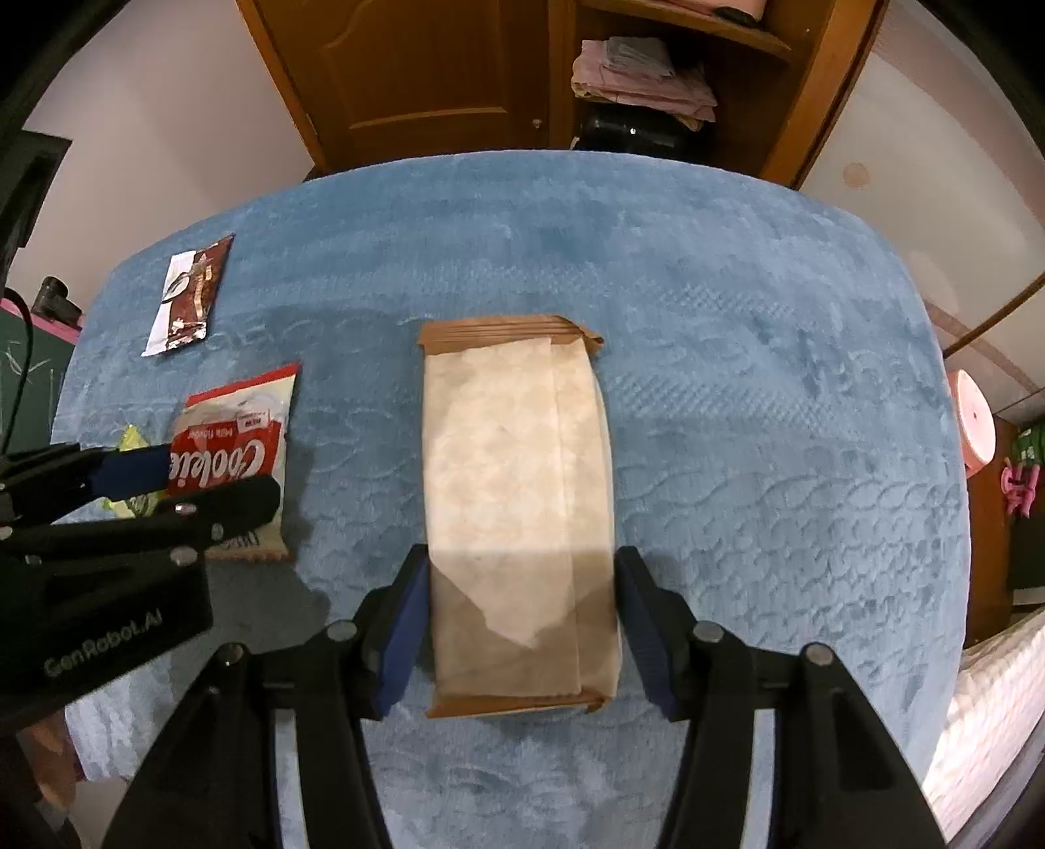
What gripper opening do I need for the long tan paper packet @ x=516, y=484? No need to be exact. 53 millimetres
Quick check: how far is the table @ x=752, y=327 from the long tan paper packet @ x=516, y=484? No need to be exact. 119 millimetres
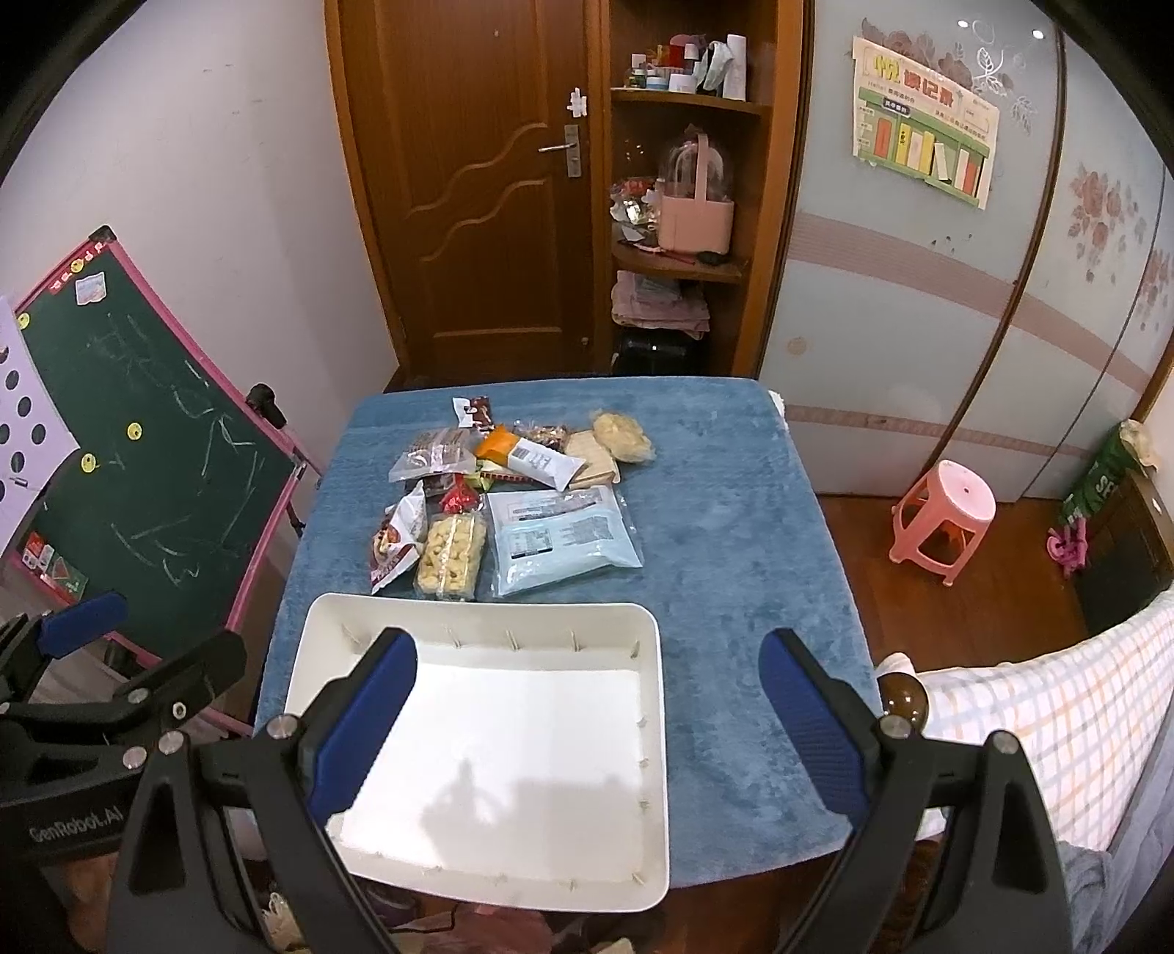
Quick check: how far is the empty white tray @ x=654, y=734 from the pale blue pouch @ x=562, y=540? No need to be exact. 221 millimetres
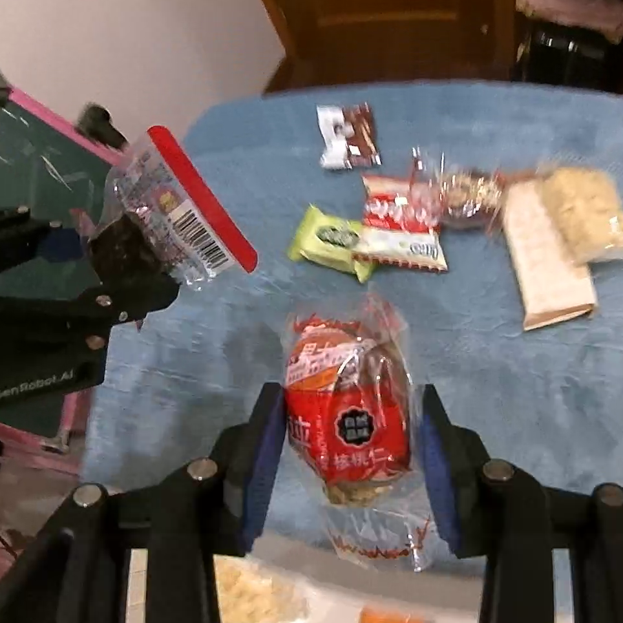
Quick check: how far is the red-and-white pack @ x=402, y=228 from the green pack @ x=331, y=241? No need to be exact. 58 millimetres
